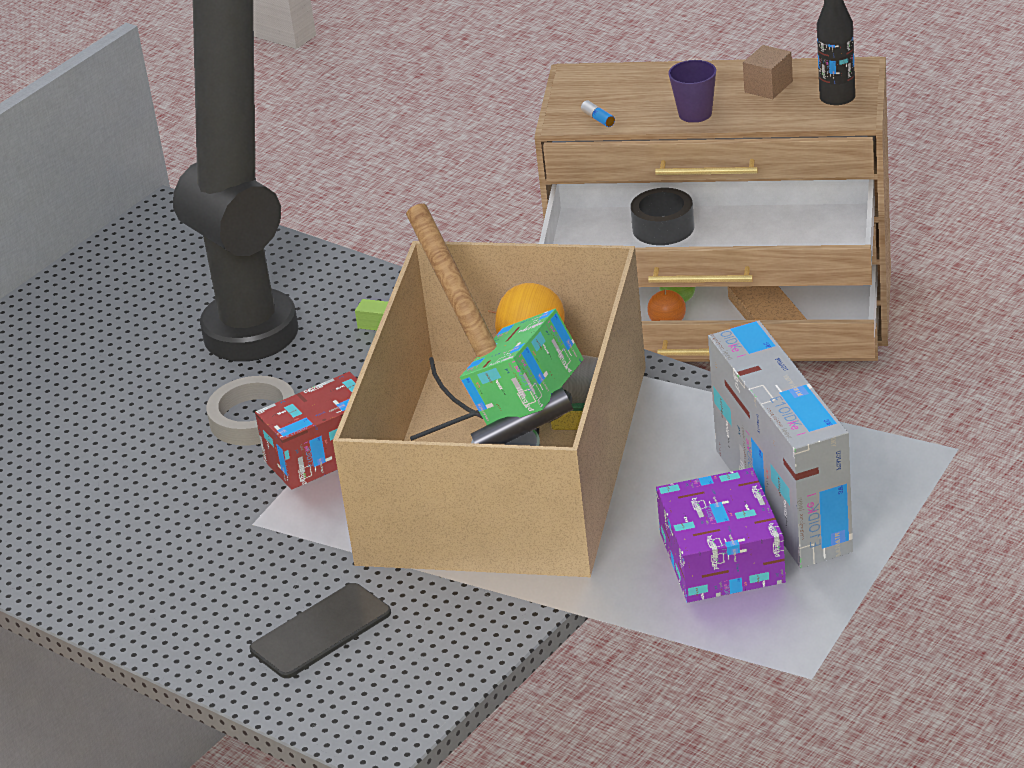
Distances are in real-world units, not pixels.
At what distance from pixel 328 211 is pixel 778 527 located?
2.586 meters

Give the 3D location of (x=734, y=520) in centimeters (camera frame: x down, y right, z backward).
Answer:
(14.2, 23.2, -288.7)

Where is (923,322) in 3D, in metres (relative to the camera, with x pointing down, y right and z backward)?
(-0.108, 0.719, -4.837)

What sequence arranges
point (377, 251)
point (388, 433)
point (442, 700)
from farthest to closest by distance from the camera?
point (377, 251), point (388, 433), point (442, 700)

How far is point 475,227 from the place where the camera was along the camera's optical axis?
17.168 feet

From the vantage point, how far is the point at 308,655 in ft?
9.413

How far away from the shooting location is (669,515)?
2905 millimetres

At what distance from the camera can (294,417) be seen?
3102 millimetres

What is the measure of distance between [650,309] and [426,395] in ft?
4.996

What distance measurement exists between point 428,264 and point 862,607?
131.5 centimetres

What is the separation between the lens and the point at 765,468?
293.3 cm

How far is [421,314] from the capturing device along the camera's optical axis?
322.2 centimetres

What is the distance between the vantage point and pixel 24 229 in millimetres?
3493

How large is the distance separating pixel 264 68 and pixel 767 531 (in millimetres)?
3160

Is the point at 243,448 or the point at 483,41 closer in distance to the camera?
the point at 243,448

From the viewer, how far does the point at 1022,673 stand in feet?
13.424
